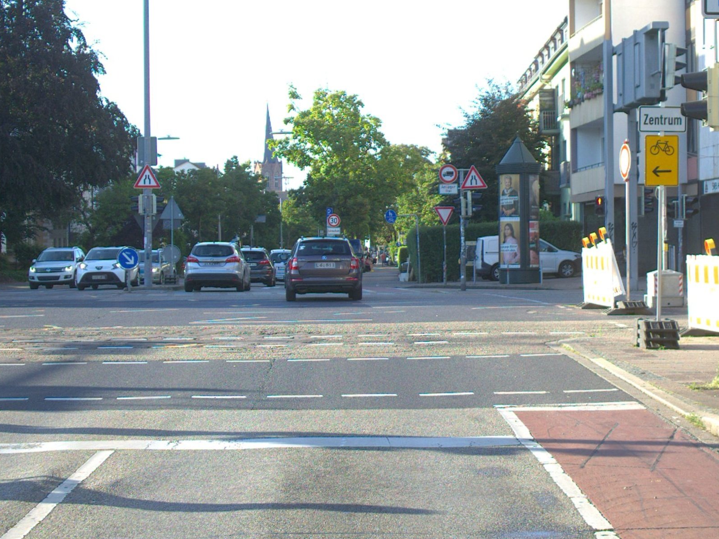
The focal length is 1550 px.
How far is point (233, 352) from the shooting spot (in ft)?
63.4

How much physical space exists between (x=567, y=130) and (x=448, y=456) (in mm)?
67345

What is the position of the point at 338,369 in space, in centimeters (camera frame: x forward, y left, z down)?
(1729, 23, 111)

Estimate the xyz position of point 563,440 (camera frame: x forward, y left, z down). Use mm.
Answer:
(11417, -1505, 1255)

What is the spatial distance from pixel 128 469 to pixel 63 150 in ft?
230

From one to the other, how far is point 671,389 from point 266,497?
6.63 meters

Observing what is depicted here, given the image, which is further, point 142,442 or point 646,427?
point 646,427

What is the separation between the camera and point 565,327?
23.4 metres

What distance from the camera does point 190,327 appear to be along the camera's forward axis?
23.8 meters

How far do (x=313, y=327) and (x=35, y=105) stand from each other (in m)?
58.0

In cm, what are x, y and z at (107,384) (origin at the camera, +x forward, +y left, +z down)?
(1560, 254, 116)

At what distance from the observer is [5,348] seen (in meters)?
20.5

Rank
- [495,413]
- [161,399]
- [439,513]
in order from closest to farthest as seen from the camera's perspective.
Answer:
[439,513] → [495,413] → [161,399]

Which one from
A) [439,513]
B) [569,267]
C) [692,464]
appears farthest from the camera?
[569,267]

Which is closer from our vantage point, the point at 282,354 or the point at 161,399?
the point at 161,399

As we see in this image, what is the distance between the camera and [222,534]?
797 cm

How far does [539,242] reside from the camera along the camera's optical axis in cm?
5694

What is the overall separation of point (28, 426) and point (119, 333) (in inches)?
420

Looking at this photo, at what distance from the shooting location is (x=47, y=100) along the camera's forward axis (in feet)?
259

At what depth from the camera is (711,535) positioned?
7836 mm

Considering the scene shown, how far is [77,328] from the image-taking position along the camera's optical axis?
78.1 ft

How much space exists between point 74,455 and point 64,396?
4012mm

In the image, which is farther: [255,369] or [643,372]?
[255,369]
